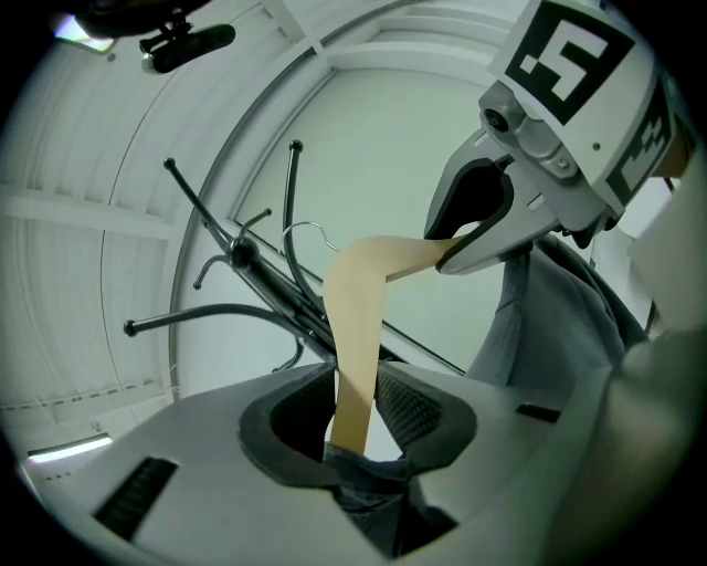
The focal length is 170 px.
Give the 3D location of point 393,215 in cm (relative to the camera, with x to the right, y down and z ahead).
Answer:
(17.1, -28.6, 68.2)

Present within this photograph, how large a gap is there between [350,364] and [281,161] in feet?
4.150

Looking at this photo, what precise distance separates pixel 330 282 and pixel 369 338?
4.9 cm

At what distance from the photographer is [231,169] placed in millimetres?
853

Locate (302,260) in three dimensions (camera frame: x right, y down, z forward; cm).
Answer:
(-26.5, -10.4, 81.9)

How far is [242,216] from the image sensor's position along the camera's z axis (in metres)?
1.004

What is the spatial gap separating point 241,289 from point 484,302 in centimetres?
115.1

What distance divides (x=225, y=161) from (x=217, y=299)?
0.952m

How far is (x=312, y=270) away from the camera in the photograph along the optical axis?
79.8 cm

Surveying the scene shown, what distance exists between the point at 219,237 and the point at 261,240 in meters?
0.775

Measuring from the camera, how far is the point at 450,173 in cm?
11.9

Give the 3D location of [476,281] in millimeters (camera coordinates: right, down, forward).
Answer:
(480, 2, 569)

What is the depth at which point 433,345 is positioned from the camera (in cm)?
61.2

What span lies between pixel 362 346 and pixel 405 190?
0.746 m

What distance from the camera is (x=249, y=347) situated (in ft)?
2.616

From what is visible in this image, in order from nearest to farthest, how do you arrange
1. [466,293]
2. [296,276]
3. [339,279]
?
1. [339,279]
2. [296,276]
3. [466,293]

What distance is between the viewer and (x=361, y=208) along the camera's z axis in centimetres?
73.0

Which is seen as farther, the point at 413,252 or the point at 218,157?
the point at 218,157

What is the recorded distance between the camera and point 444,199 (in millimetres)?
130

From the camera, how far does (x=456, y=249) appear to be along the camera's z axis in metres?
0.127

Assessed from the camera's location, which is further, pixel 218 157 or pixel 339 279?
pixel 218 157

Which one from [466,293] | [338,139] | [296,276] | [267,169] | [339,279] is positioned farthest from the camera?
[267,169]
